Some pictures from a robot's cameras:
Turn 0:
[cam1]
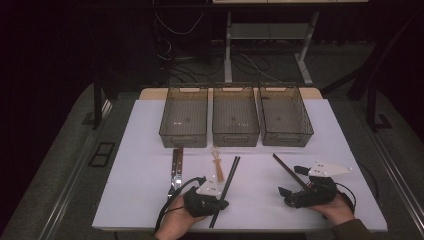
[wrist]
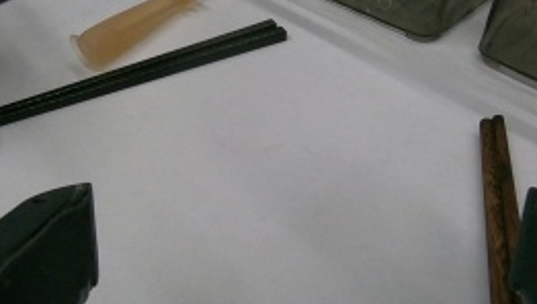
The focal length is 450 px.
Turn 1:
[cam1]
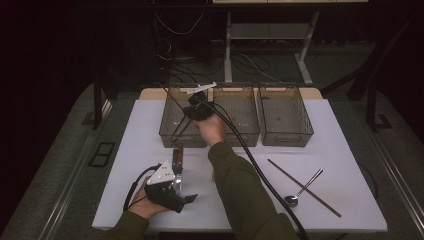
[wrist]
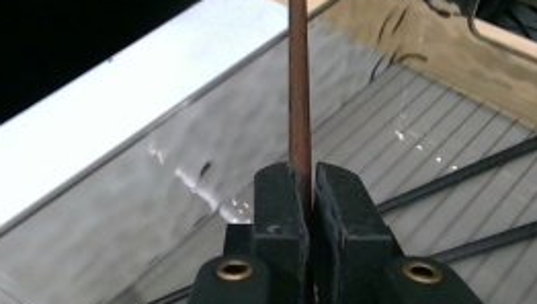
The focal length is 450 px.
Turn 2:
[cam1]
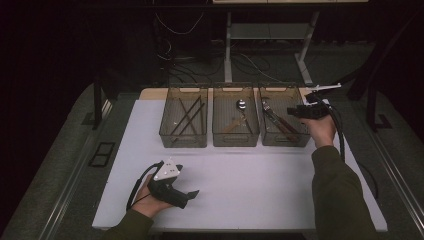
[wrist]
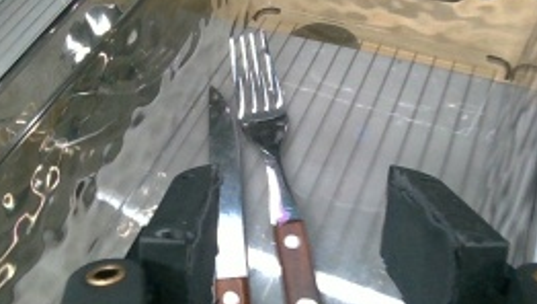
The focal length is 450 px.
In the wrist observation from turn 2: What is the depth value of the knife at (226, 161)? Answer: Looks like 217mm.
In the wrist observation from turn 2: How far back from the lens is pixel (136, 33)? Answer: The depth is 205mm.
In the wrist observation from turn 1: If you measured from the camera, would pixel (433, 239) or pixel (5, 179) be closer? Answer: Closer: pixel (433, 239)
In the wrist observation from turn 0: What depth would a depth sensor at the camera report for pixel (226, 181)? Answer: It's 180mm away.
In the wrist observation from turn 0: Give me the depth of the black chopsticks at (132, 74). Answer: Somewhere near 233mm.
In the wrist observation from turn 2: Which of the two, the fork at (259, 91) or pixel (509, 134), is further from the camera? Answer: The fork at (259, 91), by depth.
